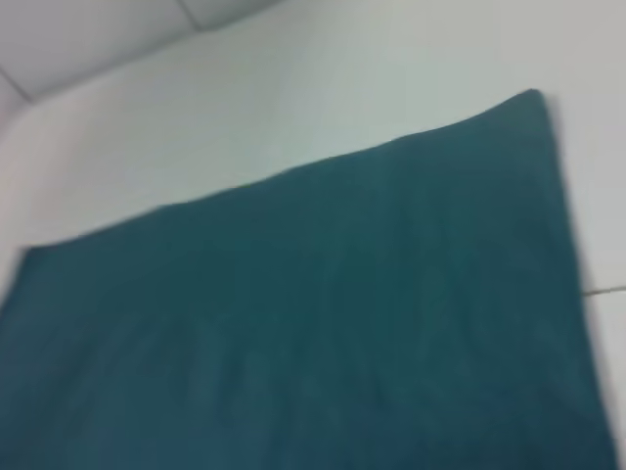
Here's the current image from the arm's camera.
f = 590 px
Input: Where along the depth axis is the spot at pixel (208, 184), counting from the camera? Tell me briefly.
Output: Maybe 0.581 m.
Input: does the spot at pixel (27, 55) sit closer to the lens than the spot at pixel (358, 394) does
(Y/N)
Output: N
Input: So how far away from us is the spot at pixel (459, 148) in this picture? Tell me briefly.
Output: About 0.446 m.
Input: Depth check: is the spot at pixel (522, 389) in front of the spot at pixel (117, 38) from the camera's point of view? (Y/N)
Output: Y
